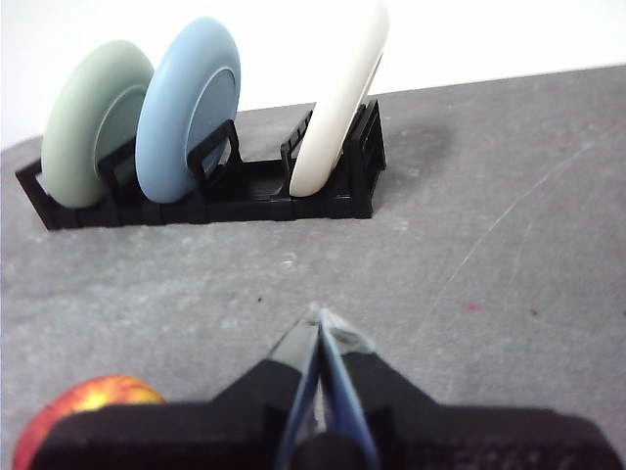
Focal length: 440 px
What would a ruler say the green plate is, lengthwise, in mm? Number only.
184
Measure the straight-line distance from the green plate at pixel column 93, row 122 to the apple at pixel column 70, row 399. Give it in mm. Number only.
305
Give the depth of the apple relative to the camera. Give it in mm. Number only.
215
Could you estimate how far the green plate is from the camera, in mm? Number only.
433
